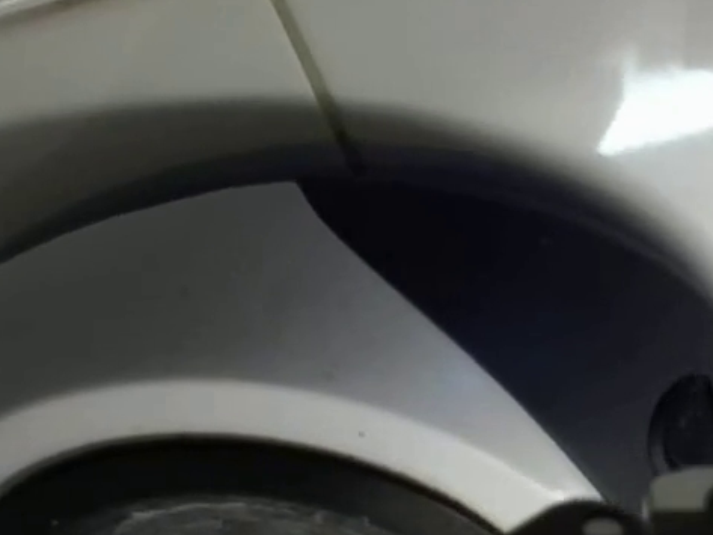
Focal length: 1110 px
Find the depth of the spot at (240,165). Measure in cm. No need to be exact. Approximately 24 centimetres.
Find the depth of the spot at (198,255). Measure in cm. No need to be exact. Approximately 22 centimetres.
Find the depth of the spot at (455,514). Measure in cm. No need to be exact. Approximately 21 centimetres.
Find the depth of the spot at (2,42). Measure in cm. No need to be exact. Approximately 23 centimetres.
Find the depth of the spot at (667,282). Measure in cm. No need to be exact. Approximately 22 centimetres.
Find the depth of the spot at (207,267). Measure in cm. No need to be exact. Approximately 21 centimetres.
